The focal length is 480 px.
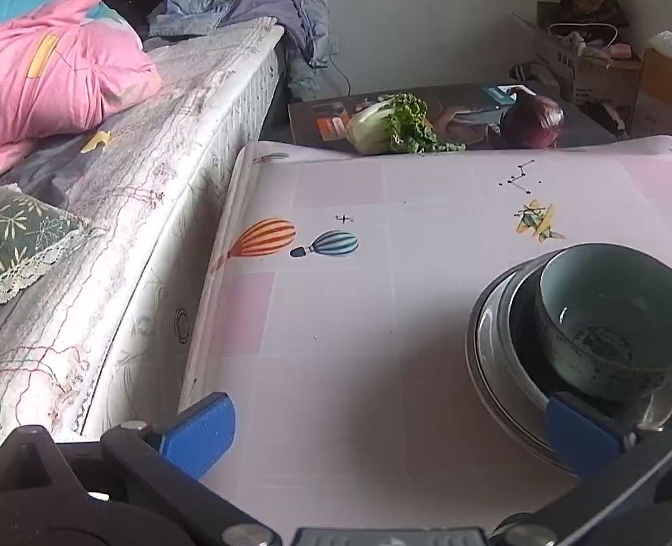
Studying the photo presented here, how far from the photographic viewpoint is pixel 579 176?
0.514m

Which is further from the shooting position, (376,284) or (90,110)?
(90,110)

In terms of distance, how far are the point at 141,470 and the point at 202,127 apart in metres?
0.670

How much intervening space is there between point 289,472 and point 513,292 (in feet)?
0.594

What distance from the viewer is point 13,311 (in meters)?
0.353

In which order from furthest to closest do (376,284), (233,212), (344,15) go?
(344,15) > (233,212) > (376,284)

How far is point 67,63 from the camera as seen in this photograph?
620 mm

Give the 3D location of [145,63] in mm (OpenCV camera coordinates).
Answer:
(-379, -404, 821)

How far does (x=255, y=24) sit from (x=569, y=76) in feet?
3.677

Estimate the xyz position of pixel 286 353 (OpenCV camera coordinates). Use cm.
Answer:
(-3.7, 6.0, 35.6)

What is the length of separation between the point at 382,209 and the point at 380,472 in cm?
28.9

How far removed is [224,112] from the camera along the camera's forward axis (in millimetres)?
769

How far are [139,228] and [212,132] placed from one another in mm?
303

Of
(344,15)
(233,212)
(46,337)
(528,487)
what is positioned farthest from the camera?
(344,15)

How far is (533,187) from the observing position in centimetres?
50.1

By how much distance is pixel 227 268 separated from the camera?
455mm

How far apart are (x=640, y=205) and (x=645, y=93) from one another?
77.5 centimetres

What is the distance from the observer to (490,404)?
25.8 centimetres

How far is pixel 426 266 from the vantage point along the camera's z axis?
41.6cm

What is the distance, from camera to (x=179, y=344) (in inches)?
22.21

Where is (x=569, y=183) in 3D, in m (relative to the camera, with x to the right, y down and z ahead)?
(0.267, -0.106, 0.503)

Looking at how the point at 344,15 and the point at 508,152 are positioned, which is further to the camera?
the point at 344,15

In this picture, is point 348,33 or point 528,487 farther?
point 348,33
